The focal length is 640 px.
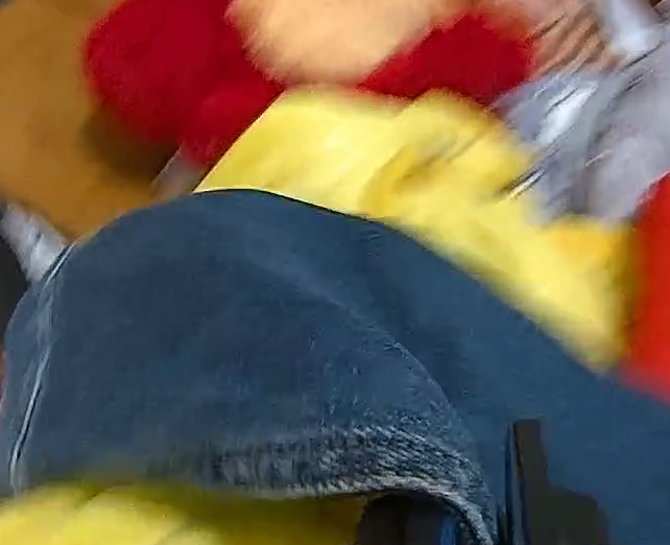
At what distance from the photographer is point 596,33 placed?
2.331ft

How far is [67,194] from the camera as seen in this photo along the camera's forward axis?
0.369 meters

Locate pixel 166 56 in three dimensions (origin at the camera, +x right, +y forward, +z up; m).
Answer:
(-0.094, 0.322, 0.112)

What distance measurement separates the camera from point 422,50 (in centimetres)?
37.5

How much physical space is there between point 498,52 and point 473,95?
3.9cm

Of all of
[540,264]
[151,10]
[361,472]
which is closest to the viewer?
[361,472]

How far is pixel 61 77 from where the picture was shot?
1.374 ft

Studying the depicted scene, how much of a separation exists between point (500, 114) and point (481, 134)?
0.076 meters

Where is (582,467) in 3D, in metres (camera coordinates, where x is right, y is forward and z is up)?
(0.070, 0.170, -0.057)

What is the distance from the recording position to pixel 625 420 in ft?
0.593

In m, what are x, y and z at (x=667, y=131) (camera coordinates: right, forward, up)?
(0.213, 0.371, 0.095)

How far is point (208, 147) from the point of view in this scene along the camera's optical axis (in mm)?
334

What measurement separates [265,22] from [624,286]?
235 mm

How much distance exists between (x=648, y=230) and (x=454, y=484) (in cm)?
25.3

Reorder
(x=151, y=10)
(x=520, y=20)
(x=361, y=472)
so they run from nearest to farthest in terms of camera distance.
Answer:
(x=361, y=472) → (x=151, y=10) → (x=520, y=20)

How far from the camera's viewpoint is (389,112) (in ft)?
1.130

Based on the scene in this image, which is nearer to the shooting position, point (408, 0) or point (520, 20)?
point (408, 0)

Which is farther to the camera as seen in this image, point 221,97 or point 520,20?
point 520,20

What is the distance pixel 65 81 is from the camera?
41.6 centimetres

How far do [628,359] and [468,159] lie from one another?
13.8 cm

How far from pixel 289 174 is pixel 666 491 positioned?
0.200 meters

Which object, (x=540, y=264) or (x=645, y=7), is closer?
(x=540, y=264)

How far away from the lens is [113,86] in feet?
1.067
